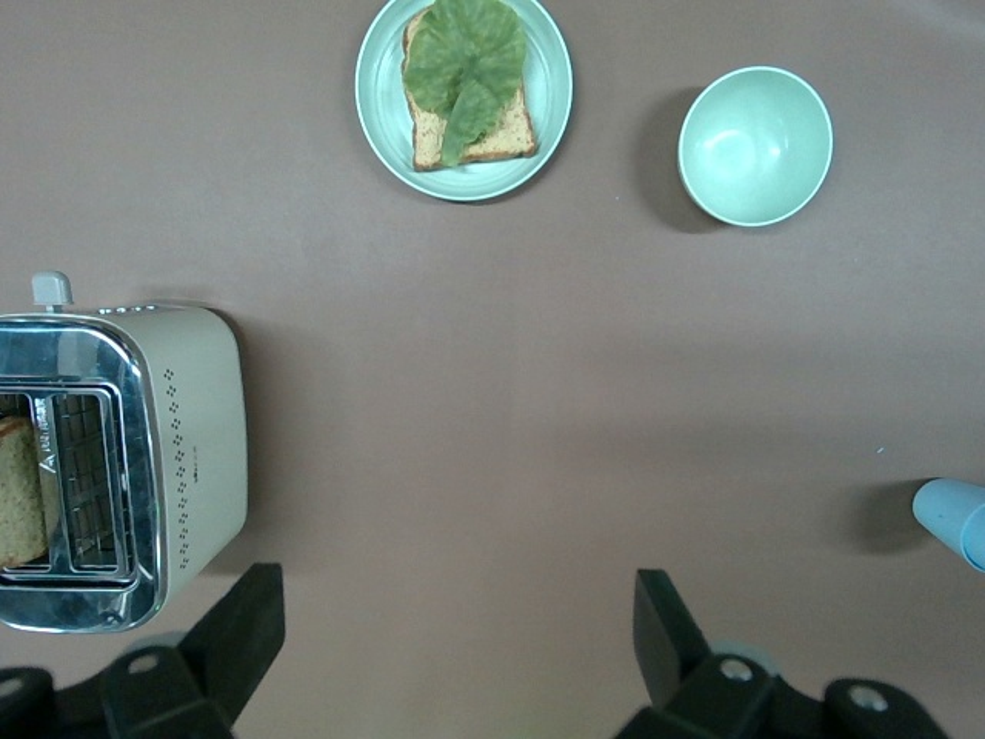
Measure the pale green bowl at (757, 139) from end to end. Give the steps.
Actual span ≈ 13.6 cm
Endpoints: (755, 66), (755, 225)
Span in the image = 225 - 66 = 159 px
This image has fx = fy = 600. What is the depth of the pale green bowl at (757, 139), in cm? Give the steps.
Depth = focal length · actual span / span in the image = 600 · 13.6 / 159 = 51.3 cm
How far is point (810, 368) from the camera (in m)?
0.605
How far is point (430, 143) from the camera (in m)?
0.549
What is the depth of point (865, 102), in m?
0.564
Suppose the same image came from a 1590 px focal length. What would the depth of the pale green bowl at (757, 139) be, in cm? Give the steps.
Depth = focal length · actual span / span in the image = 1590 · 13.6 / 159 = 136.0 cm
